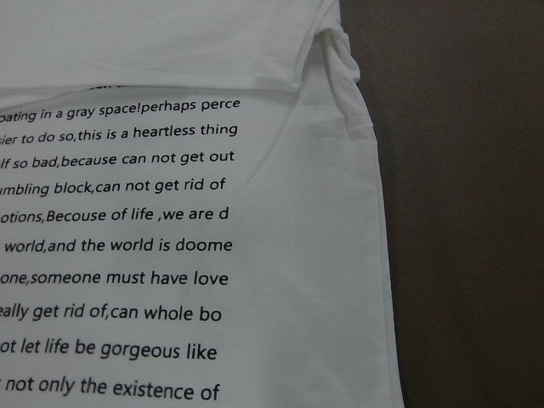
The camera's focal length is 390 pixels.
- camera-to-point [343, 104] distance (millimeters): 288
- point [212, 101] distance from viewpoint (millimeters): 306
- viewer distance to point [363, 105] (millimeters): 284
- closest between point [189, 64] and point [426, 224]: point [426, 224]
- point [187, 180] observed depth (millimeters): 283
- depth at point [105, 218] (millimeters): 281
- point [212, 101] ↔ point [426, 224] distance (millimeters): 180
